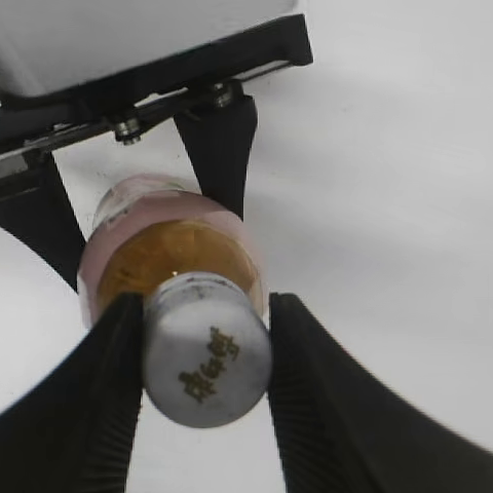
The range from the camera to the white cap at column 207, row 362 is 4.4 in.
